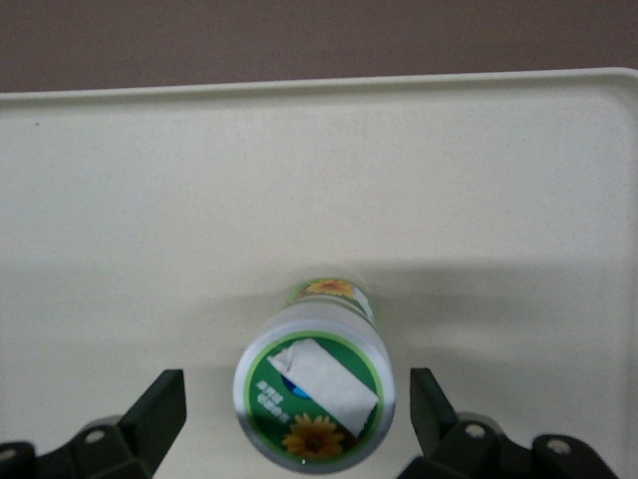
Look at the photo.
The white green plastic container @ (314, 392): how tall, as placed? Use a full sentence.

In this pose, the height of the white green plastic container @ (314, 392) is 9.9 cm.

